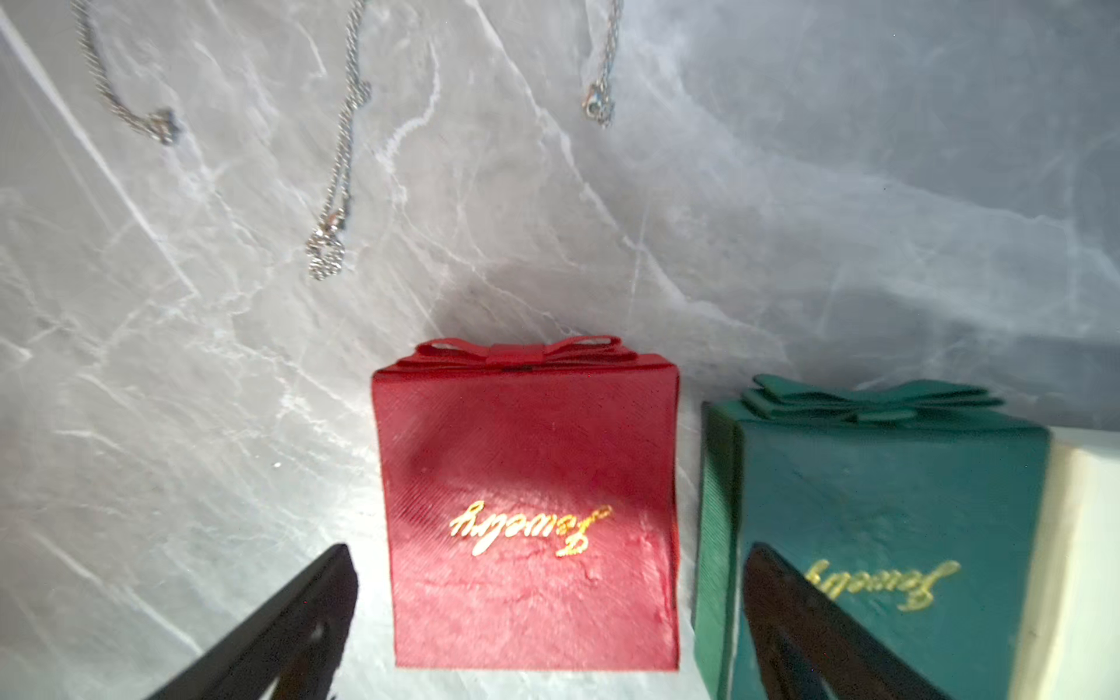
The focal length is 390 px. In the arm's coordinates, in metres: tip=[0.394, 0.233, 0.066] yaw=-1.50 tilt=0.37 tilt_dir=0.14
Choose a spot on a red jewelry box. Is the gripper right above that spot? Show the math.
Red jewelry box: at (527, 438)
Spot straight below the gripper: (551, 528)
Gap right in the image: about -0.007 m
Gap up in the image: about 0.025 m
Image right, in the arm's axes = (cos(yaw), sin(yaw)) = (cos(-1.50), sin(-1.50)) = (0.071, -0.997)
Image up, in the arm's axes = (-sin(yaw), cos(yaw)) = (0.997, 0.071)
Move = gap right * image right + gap up * image up = -0.007 * (0.071, -0.997) + 0.025 * (0.997, 0.071) = (0.024, 0.009) m
Goal = tip + move = (0.394, 0.233) + (0.024, 0.009) = (0.418, 0.242) m
Length of the move = sqrt(0.024^2 + 0.009^2) = 0.026 m
Lined up (within 0.02 m)? 0.026 >= 0.02, so no
